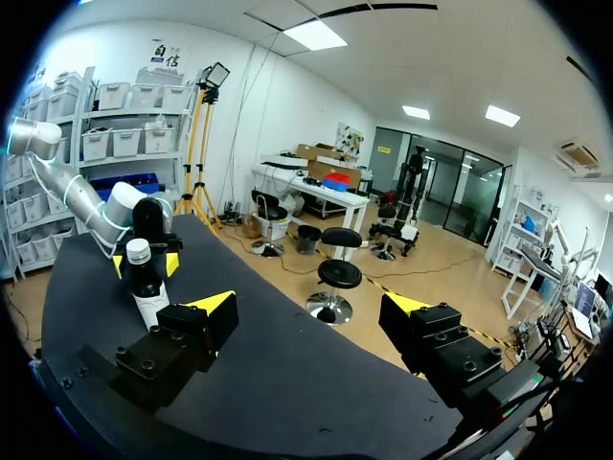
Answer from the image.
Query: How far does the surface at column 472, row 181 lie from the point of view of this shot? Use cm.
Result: 333.1 cm from the camera.
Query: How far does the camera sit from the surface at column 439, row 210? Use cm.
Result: Estimated at 404.3 cm.
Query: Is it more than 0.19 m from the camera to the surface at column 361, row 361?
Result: yes
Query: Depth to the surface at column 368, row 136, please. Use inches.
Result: Around 174.0 in.
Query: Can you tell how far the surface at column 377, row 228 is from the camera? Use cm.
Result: 267.5 cm, roughly.
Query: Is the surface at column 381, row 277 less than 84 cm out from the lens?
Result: no
